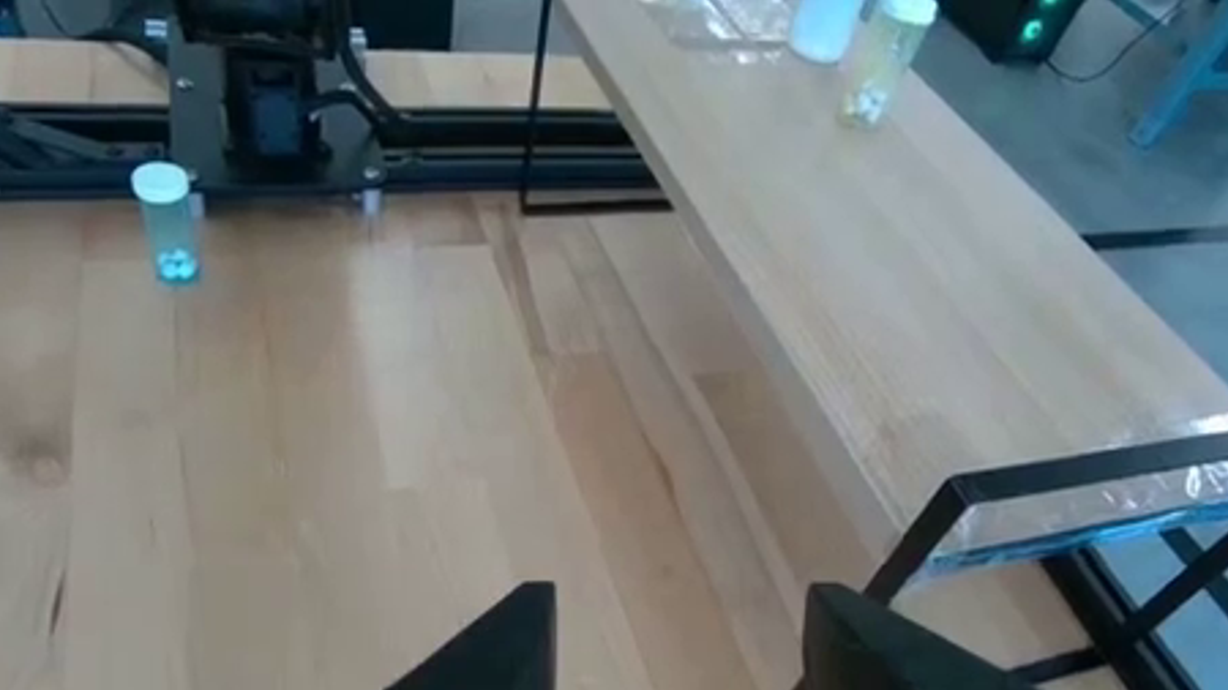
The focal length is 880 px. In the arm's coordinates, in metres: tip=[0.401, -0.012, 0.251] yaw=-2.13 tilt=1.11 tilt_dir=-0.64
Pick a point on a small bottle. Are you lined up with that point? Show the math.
Small bottle: pixel (866, 105)
Where the gripper would land if it went straight down: below the picture
Gap right in the picture: about 0.146 m
Gap up in the picture: about 0.393 m
Picture right, in the arm's axes = (cos(yaw), sin(yaw)) = (cos(-2.13), sin(-2.13)) = (-0.531, -0.848)
Picture up, in the arm's axes = (-sin(yaw), cos(yaw)) = (0.848, -0.531)
Move = gap right * picture right + gap up * picture up = 0.146 * (-0.531, -0.848) + 0.393 * (0.848, -0.531) = (0.256, -0.332) m
Goal = tip + move = (0.401, -0.012) + (0.256, -0.332) = (0.657, -0.344) m
Distance to move = sqrt(0.256^2 + (-0.332)^2) = 0.419 m
Lined up (within 0.02 m)? 0.419 >= 0.02, so no
